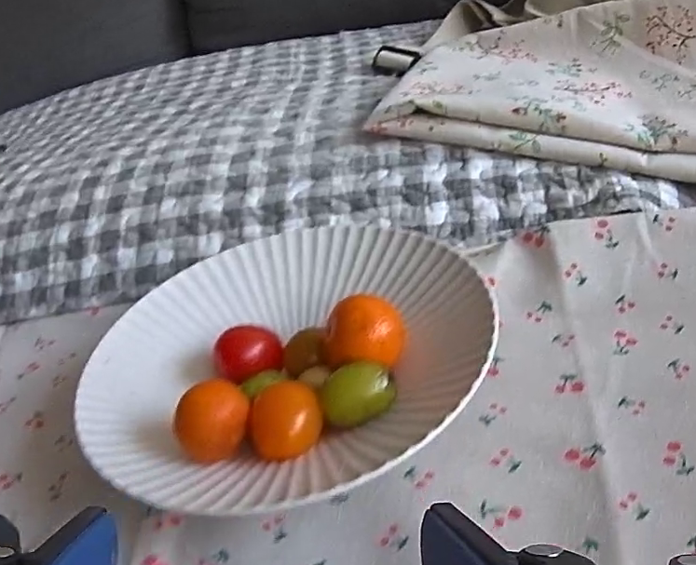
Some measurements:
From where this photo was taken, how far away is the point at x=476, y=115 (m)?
0.460 metres

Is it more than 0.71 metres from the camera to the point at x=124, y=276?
no

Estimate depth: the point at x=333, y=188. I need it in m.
0.470 metres

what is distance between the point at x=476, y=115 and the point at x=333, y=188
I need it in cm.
11.0 centimetres

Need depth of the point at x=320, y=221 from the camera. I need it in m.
0.456 metres

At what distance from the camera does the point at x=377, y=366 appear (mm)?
312 millimetres

